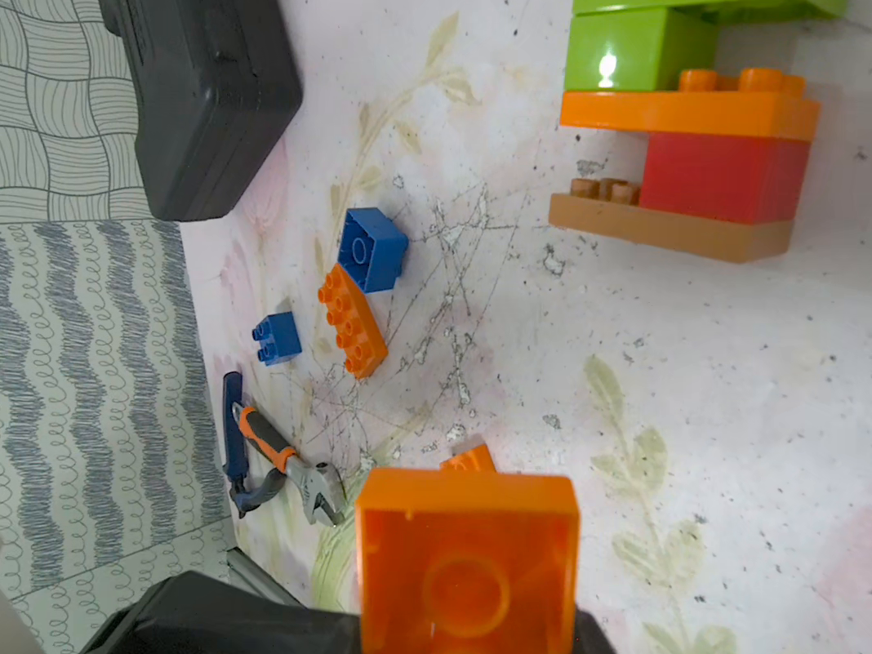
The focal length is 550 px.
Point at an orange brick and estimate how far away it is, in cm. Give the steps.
Pixel: (466, 590)
Edge pixels: (361, 639), (573, 639)
Span in pixels = 573 - 361 = 212 px
True span: about 3.2 cm
Depth = focal length * true span / span in pixels = 550 * 3.2 / 212 = 8.3 cm
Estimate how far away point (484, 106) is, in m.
0.240
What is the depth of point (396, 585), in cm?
8.1
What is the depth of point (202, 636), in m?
0.163
